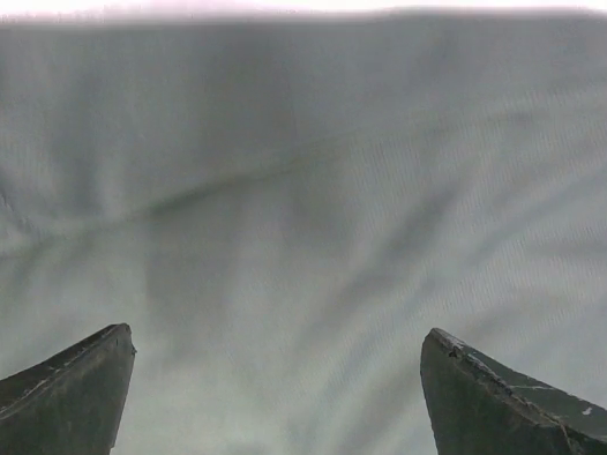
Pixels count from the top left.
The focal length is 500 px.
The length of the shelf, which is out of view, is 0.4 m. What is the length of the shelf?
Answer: The length of the shelf is 0.4 m.
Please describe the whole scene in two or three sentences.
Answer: A greyish-green fabric with soft folds and creases fills nearly the entire view. Two dark gripper fingers extend into the frame from the lower left and lower right corners. A bright, pale strip runs along the top edge.
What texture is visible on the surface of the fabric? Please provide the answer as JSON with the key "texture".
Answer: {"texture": "fine ribbed lines"}
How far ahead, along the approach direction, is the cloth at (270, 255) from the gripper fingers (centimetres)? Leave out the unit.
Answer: 3.5
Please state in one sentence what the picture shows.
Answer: The picture shows a close view of a wrinkled, greyish fabric with two dark gripper fingers at the lower corners.
